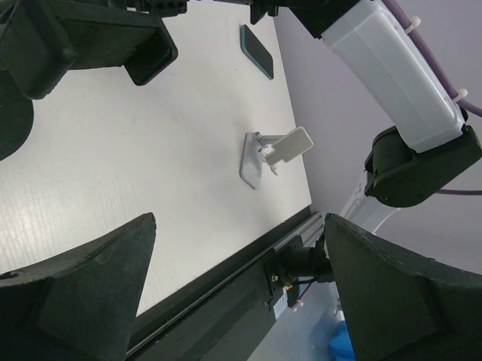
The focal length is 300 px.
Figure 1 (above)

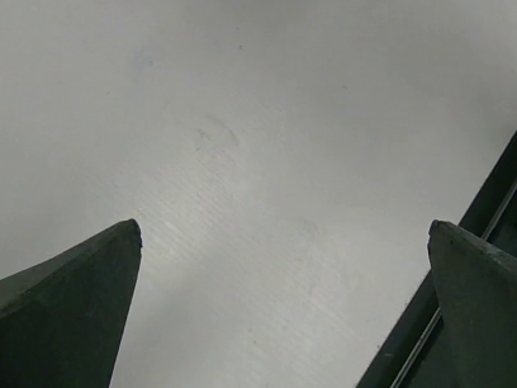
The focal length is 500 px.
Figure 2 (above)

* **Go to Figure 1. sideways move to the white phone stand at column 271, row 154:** right by 6cm
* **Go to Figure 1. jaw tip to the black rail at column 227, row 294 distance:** 36cm
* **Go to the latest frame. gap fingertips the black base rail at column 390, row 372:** 32cm
